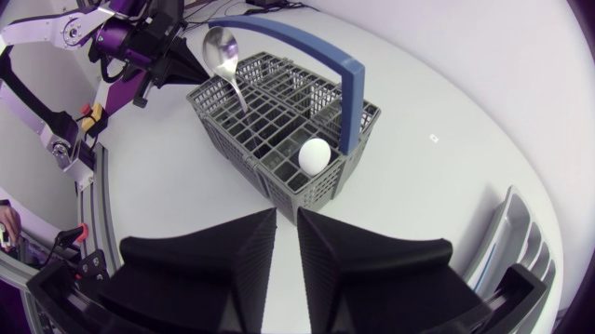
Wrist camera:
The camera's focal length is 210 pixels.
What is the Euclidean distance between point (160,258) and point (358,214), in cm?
28.1 cm.
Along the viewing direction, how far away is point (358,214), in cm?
28.8 cm.
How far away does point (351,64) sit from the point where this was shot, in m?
0.131 m.
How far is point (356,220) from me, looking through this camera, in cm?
28.5 cm.
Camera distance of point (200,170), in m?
0.332 m.
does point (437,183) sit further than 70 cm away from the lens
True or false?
False.
